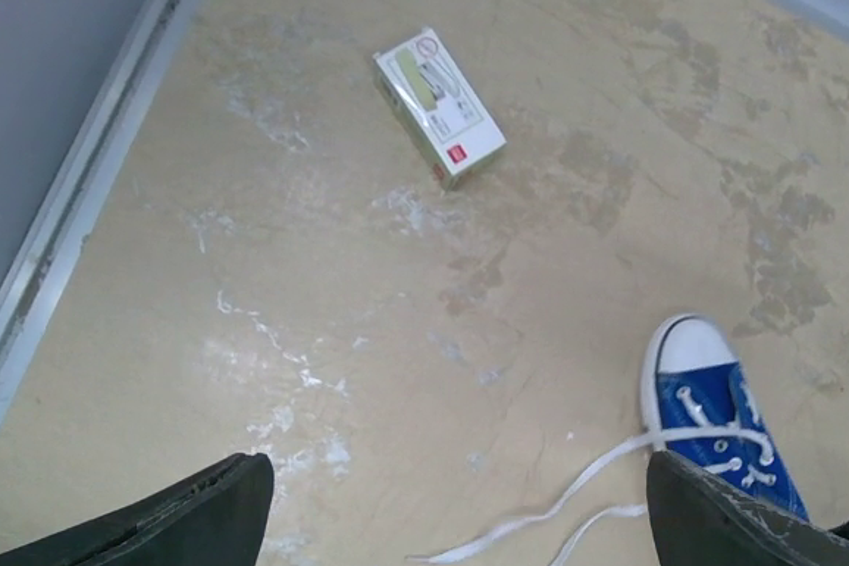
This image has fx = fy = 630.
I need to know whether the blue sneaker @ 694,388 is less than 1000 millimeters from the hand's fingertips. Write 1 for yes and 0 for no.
1
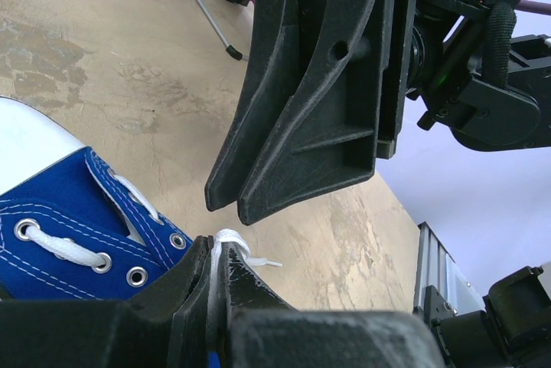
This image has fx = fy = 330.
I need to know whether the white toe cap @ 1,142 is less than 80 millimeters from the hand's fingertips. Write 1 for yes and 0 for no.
0
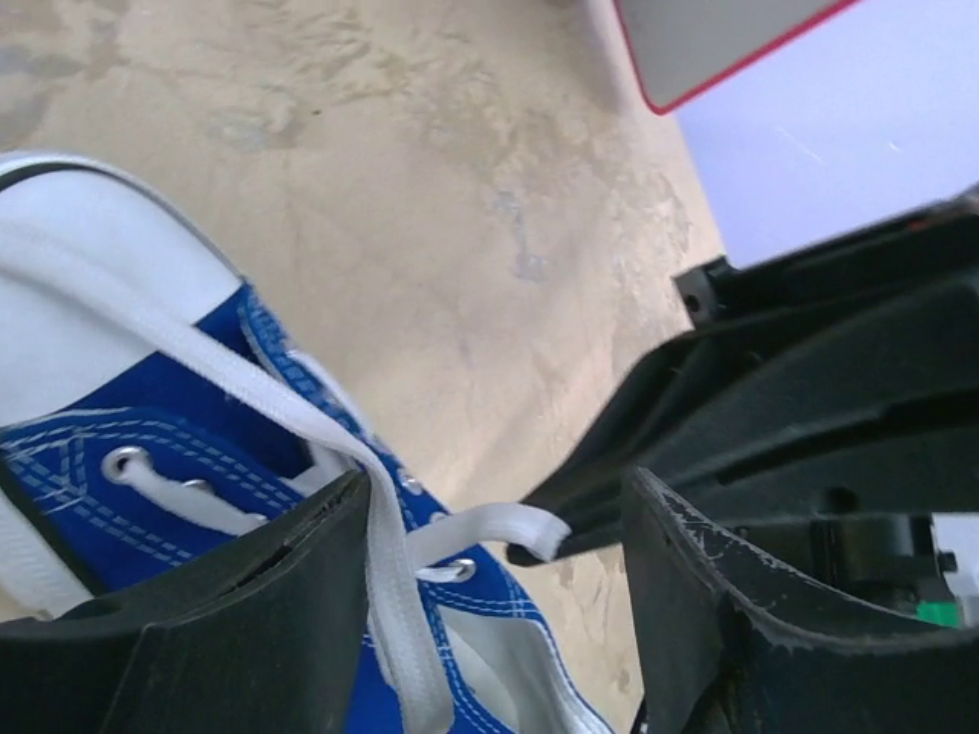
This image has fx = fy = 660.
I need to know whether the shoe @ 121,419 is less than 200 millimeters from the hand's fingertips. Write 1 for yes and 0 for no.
1
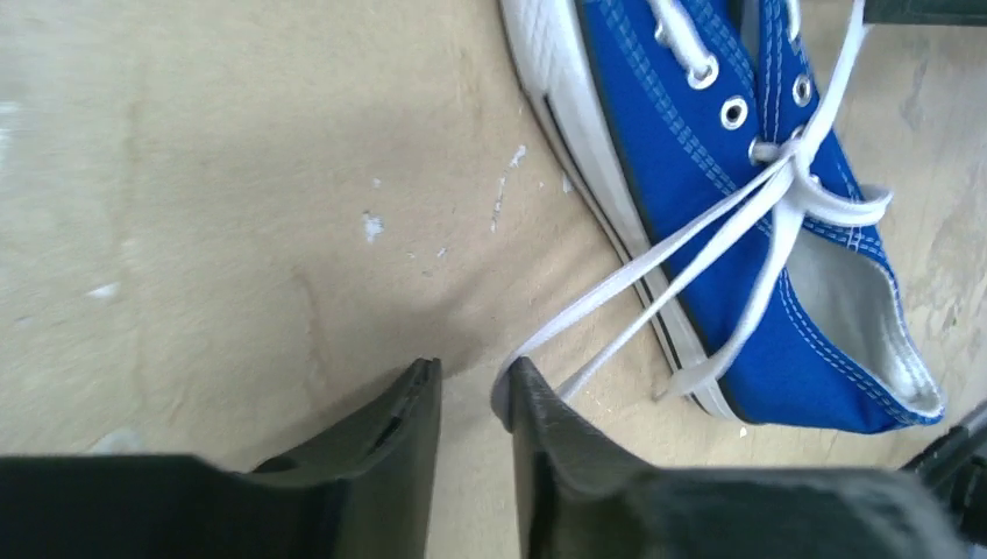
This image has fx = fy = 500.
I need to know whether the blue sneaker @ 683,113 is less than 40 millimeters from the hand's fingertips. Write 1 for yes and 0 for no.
0
